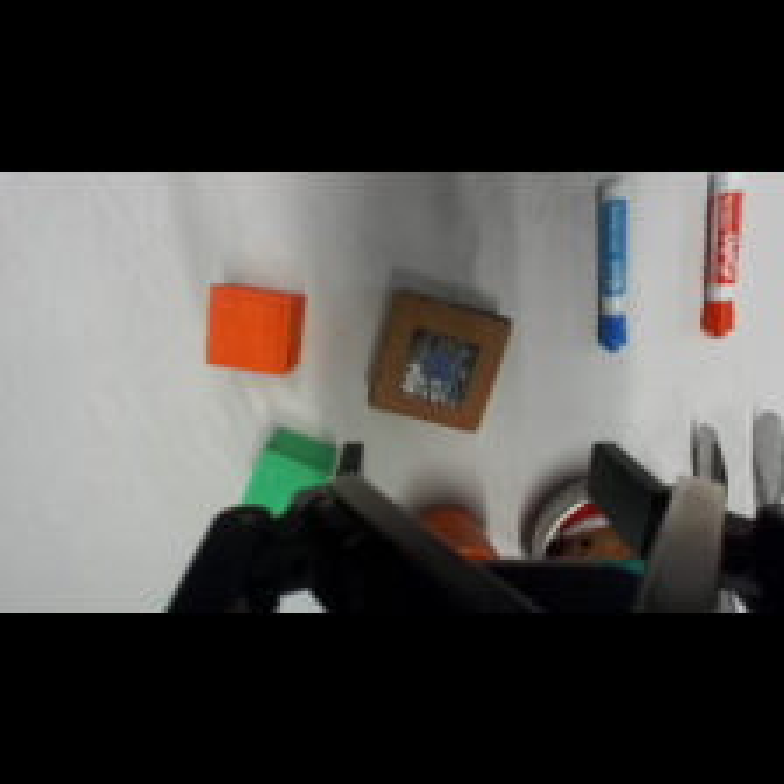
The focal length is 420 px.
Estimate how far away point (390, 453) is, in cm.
37.4
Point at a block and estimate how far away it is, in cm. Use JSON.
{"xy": [439, 358], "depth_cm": 31.7}
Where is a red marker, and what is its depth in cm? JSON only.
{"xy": [722, 257], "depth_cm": 32.7}
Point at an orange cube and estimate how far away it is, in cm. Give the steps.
Pixel: (257, 327)
Edges: (249, 368), (260, 288)
Size in the image = √((260 − 249)² + (368 − 288)²) = 81 px
Real size ≈ 5.6 cm
Distance from the camera = focal length × real size ÷ size in the image = 420 × 5.6 ÷ 81 = 29.0 cm
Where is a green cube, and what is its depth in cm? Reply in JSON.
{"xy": [292, 470], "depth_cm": 32.2}
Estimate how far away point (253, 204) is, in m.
0.324
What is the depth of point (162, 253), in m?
0.332
